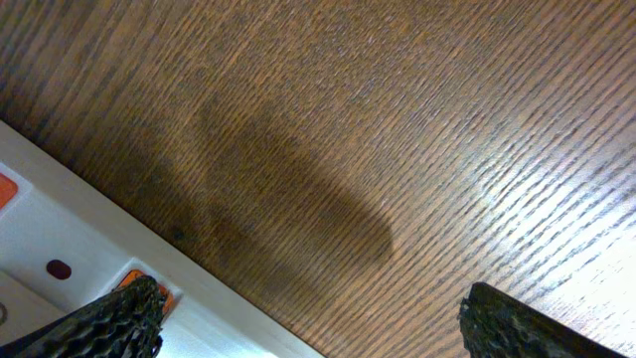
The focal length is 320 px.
Estimate, in the real 3D scene, the distance from pixel (427, 154) to pixel (259, 94). Measure in m. Leave out the unit.
0.060

depth of pixel (259, 94)
Measure in m. Leave out the unit.
0.106

From where this photo was taken, how far away is pixel (402, 148), in m? Leave out the unit.
0.110

Roughly how far is pixel (402, 148) from pixel (192, 209) in the actual scene, in m? Leave out the unit.
0.077

Say the depth of pixel (192, 209). Measure in m. Leave out the unit.
0.114

Pixel (436, 80) is how far from pixel (276, 267), in m? Leave out the unit.
0.086

Tell me the distance between the camera and pixel (111, 161). Measure in m. Leave out the unit.
0.110

